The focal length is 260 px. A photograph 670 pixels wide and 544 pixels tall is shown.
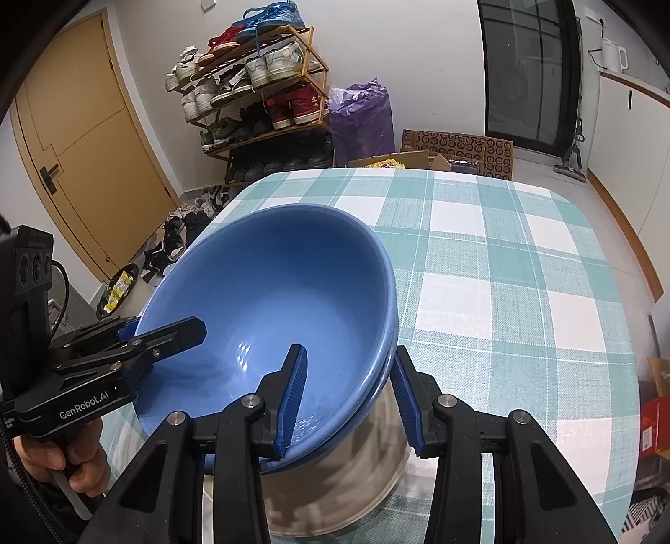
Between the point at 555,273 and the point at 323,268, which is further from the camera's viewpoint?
the point at 555,273

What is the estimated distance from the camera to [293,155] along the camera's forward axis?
1038 mm

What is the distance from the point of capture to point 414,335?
232mm

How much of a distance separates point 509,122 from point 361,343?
1881mm

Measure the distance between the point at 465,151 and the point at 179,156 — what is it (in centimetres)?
190.3

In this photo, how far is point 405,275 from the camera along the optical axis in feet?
0.920

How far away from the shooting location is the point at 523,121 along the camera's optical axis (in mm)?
1125

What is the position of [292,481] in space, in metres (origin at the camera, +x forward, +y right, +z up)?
(0.152, -0.041, -0.146)

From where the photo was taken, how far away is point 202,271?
0.584ft

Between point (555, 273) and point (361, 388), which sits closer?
point (361, 388)

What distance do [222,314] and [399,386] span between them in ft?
0.507

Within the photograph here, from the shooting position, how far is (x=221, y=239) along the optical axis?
180 mm

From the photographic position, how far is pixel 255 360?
18.9cm

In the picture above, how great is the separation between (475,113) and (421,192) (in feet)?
2.688

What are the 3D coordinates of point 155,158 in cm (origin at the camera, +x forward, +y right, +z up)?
(138.1, -148.6, 101.8)

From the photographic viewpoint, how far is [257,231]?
0.185m

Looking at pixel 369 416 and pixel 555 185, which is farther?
pixel 555 185

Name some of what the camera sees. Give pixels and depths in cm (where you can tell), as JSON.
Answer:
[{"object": "wooden door", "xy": [92, 147]}, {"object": "checked tablecloth", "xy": [503, 272], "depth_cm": 25.7}]
